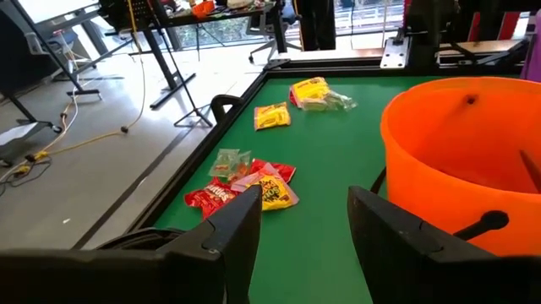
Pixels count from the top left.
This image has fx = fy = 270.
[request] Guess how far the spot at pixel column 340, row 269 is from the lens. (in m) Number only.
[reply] 0.304
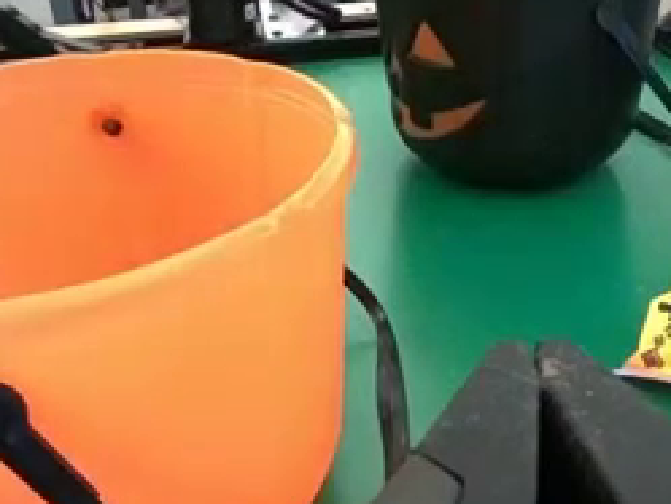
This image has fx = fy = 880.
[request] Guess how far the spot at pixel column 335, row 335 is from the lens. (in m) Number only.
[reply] 0.268
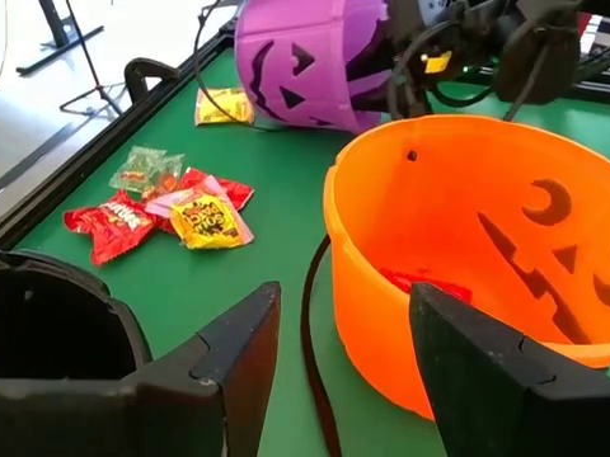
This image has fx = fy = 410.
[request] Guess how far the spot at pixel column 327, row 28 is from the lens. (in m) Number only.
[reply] 0.365
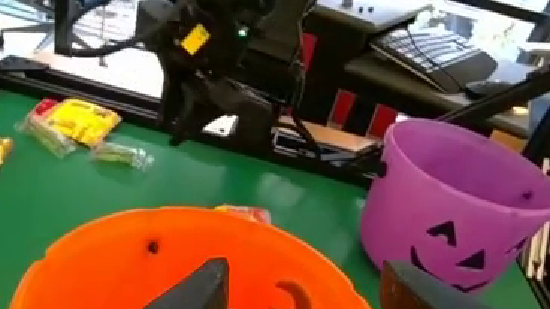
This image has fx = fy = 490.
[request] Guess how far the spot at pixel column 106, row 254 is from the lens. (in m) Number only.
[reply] 0.265
